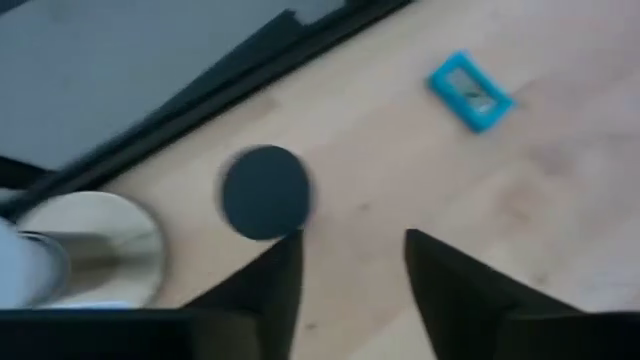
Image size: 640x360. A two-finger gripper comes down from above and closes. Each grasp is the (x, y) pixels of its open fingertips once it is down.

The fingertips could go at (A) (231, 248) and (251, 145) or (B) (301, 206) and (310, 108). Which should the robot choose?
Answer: A

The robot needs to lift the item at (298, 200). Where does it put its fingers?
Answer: [[223, 240], [317, 163]]

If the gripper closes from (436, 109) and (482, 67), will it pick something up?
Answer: Yes

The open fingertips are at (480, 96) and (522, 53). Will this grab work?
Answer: No

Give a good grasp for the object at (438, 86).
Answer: [[425, 68], [505, 127]]

